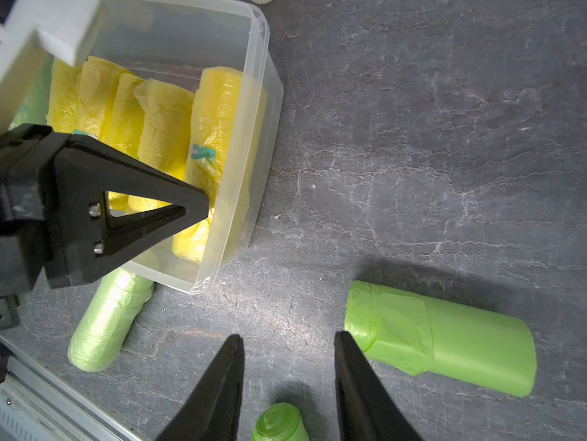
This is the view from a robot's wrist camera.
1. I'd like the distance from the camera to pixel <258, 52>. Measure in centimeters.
About 16.2 centimeters.
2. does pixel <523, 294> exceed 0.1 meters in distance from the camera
Yes.
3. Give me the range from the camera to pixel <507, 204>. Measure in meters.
About 0.208 meters.
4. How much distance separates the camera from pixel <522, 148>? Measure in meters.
About 0.203 meters.
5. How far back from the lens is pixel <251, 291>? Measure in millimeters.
About 270 millimeters.
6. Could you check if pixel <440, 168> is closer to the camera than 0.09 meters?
No.
